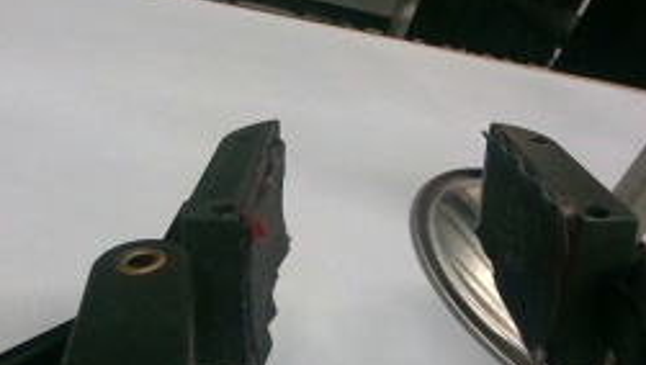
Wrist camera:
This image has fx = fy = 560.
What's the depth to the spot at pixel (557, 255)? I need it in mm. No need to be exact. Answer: 77
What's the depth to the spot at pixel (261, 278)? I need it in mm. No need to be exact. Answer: 83
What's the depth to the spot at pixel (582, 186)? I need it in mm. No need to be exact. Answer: 80
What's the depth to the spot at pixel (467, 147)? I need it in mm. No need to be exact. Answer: 310
